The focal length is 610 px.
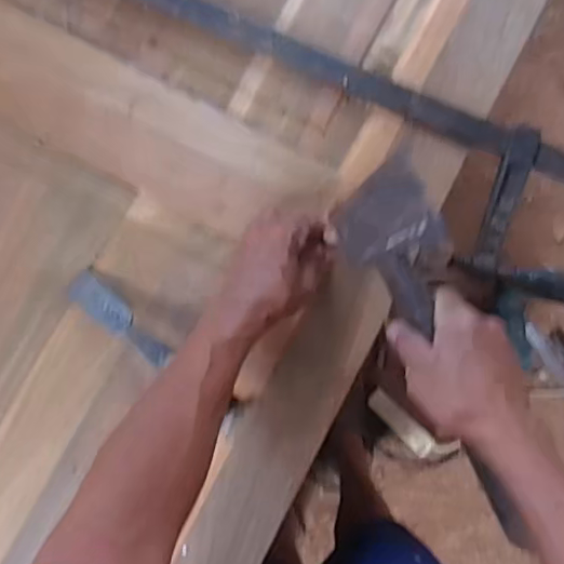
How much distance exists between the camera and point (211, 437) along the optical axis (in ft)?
1.569

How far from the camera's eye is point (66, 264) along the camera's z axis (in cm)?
64.5

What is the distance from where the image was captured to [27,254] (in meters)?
0.647

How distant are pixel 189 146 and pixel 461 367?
36.5cm

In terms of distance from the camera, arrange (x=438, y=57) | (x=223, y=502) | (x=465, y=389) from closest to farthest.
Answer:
(x=465, y=389) < (x=223, y=502) < (x=438, y=57)

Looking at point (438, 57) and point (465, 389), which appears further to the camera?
point (438, 57)

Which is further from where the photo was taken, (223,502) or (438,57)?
(438,57)

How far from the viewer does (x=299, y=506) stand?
1.308m

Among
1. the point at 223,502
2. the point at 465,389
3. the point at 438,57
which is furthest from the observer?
the point at 438,57

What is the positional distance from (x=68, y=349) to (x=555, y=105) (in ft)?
3.706

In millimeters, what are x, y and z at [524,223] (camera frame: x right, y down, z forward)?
(544, -134, 1387)

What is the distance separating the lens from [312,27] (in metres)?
0.682

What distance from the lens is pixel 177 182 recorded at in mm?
651

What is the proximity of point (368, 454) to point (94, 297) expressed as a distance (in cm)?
83.2

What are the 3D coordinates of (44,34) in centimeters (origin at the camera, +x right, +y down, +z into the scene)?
(-26.9, -28.0, 68.3)

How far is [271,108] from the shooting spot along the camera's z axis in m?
0.672

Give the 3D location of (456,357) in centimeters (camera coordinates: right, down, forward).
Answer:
(13.1, 5.6, 46.8)

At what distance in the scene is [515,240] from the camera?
1.411 meters

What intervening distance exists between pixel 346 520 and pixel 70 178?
753 mm

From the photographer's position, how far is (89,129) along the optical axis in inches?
25.83

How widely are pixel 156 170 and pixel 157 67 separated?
0.122m

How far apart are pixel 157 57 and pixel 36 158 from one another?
0.173m
